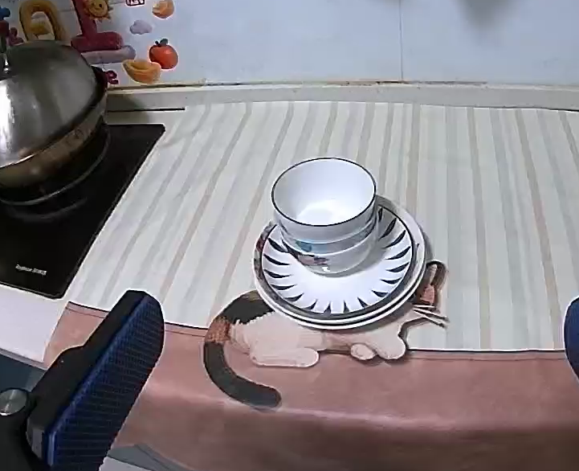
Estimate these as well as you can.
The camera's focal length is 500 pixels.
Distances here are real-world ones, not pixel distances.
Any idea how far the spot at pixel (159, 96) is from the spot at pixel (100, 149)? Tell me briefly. roughly 8.0 inches
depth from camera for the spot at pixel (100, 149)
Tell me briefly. 30.1 inches from the camera.
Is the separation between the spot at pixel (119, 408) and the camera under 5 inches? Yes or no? yes
